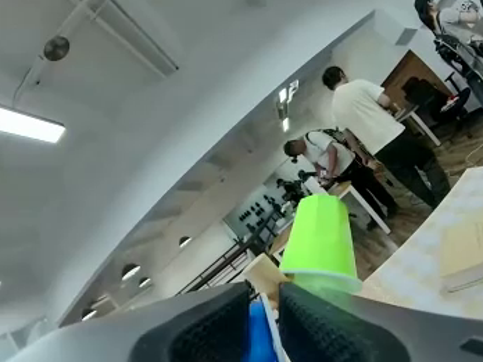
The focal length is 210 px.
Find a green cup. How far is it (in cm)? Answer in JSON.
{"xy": [319, 254], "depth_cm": 15.1}
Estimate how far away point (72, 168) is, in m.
2.821
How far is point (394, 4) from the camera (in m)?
2.302
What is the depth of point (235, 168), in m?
5.001
